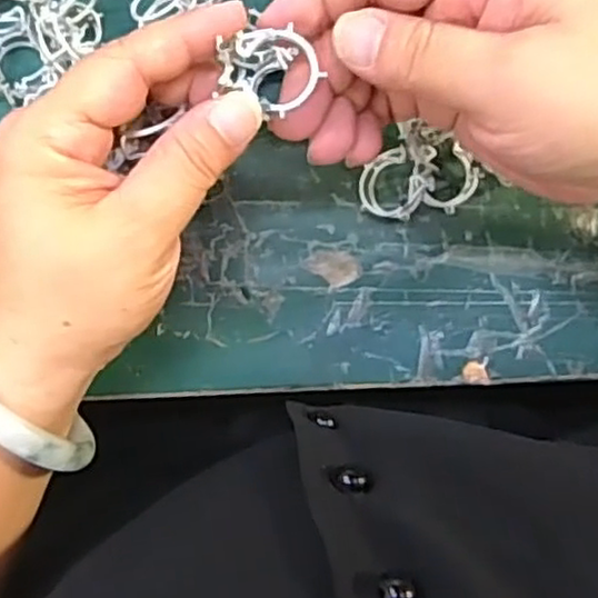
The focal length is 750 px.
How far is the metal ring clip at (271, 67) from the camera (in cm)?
22.4
